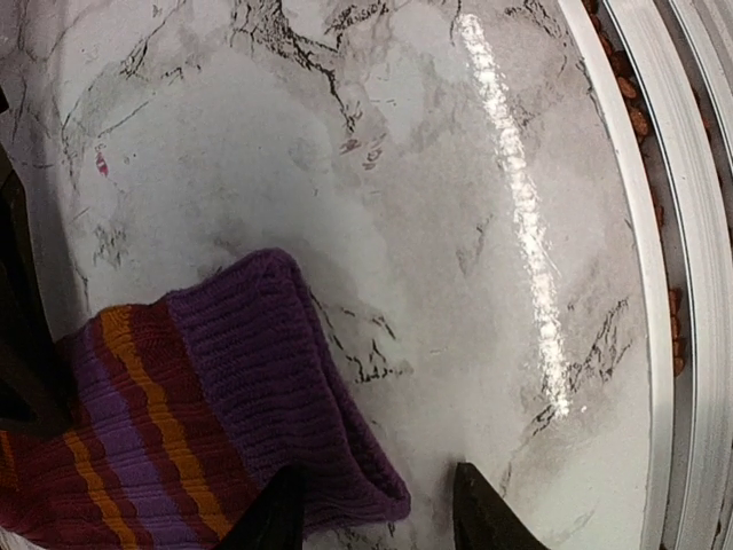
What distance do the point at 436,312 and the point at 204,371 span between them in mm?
62

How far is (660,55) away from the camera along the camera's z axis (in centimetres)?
8.1

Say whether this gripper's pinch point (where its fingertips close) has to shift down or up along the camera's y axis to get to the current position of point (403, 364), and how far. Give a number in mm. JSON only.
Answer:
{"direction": "up", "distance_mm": 33}

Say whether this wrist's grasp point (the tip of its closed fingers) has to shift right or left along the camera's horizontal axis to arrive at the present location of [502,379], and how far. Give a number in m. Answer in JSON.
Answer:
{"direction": "right", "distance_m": 0.031}

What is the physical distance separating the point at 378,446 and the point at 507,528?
0.041 meters

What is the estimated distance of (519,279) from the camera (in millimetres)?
89

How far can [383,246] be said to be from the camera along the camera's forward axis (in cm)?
9.2

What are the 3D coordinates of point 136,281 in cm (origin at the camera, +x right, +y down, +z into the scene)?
(-7.0, 0.0, 10.0)

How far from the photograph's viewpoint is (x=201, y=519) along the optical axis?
9.6 cm

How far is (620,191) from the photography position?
0.277 feet

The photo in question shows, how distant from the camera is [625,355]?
8.7cm

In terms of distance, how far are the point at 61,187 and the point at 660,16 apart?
0.208m

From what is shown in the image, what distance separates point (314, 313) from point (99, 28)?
0.134m

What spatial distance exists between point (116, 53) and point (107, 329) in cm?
9.3

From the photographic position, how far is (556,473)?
92 millimetres

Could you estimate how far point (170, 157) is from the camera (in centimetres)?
9.6

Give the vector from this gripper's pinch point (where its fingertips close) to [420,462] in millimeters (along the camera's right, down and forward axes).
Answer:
(12, -5, 2)

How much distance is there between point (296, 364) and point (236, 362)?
16mm

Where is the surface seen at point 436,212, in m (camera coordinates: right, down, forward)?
(0.015, -0.017, 0.090)

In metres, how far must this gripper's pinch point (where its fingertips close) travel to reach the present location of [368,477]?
0.005

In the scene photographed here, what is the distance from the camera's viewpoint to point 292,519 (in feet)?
0.266

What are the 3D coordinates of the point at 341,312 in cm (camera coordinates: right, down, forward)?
(-0.8, 0.7, 9.4)
